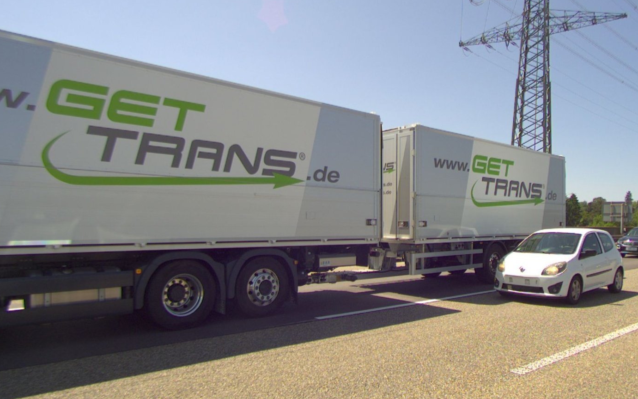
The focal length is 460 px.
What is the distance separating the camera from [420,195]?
9.83m

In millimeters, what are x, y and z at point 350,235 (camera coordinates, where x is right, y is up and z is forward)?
(605, -654, 8587)

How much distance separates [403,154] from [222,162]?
14.7 ft

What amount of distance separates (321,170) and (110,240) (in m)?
3.63

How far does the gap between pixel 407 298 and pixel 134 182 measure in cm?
562

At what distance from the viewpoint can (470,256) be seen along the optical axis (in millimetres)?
11891

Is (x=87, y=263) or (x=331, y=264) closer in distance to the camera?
(x=87, y=263)

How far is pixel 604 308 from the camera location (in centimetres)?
794

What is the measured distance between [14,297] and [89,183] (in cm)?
176

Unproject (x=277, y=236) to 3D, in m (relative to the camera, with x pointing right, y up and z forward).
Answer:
(-0.67, -0.59, 7.63)

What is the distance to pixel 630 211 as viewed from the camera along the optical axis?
129ft

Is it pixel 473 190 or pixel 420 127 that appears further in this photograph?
pixel 473 190

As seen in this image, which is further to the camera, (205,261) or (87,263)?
(205,261)

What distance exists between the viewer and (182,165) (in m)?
6.75

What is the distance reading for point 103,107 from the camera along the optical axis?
621cm

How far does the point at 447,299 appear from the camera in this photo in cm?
910

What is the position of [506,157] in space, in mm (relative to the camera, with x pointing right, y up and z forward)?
(4976, 1065, 11927)

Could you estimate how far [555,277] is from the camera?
8470mm

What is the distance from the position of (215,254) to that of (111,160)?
225cm

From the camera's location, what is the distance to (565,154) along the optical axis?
557 inches

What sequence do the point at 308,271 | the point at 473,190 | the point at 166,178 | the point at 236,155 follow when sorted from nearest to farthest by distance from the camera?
1. the point at 166,178
2. the point at 236,155
3. the point at 308,271
4. the point at 473,190

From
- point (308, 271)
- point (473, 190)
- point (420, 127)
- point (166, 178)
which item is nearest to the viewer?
point (166, 178)

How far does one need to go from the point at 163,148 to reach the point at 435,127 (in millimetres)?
6043
